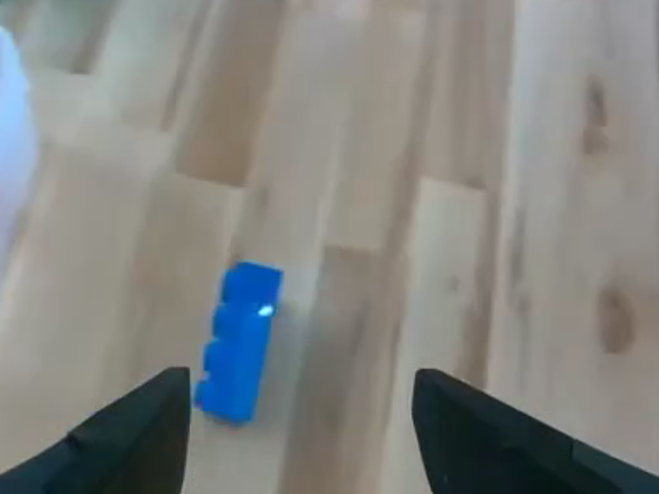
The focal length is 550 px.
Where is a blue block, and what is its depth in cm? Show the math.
Position in the image: (229, 388)
Opposite edges: (221, 418), (257, 265)
Size in pixels = sqrt((257 - 221)**2 + (418 - 265)**2) = 157 px
Actual size ~ 6.5 cm
Distance = focal length * actual size / size in pixels = 550 * 6.5 / 157 = 22.8 cm
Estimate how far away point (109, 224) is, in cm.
26.5
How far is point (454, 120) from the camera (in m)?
0.298
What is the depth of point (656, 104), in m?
0.313
